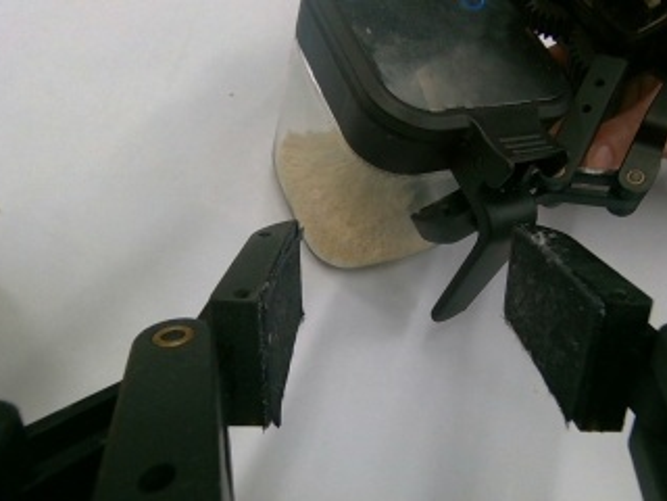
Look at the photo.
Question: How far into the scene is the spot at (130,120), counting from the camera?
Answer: I'd say 20.0 cm.

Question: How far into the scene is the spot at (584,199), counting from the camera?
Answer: I'd say 13.2 cm.

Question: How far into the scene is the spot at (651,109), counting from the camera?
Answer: I'd say 12.5 cm.

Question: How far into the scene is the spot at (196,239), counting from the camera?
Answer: I'd say 18.0 cm.

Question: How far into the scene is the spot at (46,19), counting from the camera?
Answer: I'd say 21.7 cm.

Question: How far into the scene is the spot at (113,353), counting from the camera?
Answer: I'd say 15.3 cm.

